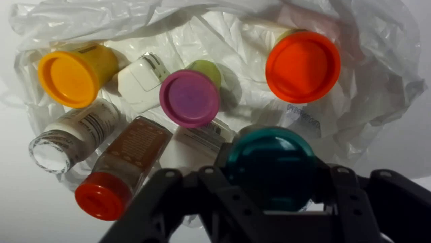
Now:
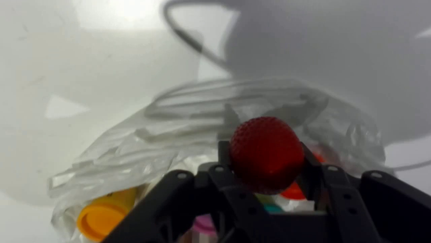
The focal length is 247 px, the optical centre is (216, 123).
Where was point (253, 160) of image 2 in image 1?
moved
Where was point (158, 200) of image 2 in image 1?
on the gripper
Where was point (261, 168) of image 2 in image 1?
moved
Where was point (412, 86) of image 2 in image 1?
out of view
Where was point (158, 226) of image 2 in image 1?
on the gripper
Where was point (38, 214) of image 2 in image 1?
[13, 75]
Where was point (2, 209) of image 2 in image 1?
out of view
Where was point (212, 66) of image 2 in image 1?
out of view
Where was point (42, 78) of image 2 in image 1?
out of view
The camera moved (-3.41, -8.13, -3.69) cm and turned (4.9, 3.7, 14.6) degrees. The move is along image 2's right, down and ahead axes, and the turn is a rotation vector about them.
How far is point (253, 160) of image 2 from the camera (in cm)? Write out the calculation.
In image 1: it moved, so can't triangulate
Estimated depth ≈ 13.4 cm
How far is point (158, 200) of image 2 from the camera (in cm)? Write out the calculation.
In image 1: it moves with the camera, so can't triangulate
Estimated depth ≈ 10.0 cm
